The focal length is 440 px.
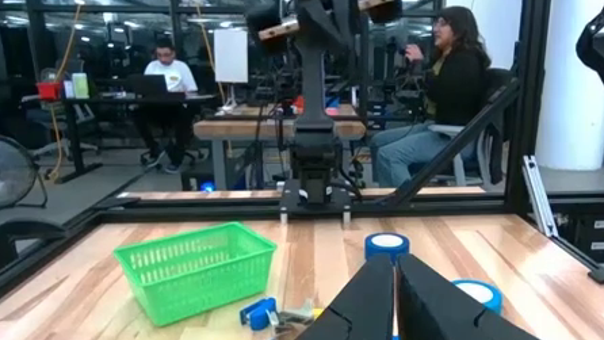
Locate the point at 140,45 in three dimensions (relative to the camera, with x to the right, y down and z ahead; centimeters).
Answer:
(-164.8, -128.0, 483.1)

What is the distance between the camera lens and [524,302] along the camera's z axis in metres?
0.460

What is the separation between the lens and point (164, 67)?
4073mm

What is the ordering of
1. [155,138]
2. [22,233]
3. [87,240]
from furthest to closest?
[155,138] > [87,240] > [22,233]

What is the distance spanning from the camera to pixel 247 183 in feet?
8.843

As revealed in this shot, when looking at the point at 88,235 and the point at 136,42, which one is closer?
the point at 88,235

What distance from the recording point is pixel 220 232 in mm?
573

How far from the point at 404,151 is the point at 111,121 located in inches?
139.49

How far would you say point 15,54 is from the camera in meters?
5.031

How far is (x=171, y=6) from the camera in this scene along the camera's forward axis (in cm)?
475.4

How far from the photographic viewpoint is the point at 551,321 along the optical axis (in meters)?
0.421

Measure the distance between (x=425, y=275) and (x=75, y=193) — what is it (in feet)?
13.992

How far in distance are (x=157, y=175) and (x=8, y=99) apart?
220.1 centimetres

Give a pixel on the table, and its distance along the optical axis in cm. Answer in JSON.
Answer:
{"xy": [461, 248], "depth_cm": 61.4}

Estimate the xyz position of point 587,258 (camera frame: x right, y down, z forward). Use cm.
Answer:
(39.6, 12.2, 55.9)

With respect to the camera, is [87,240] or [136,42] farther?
[136,42]

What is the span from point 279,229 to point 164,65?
3.700 metres

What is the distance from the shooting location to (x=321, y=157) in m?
0.737
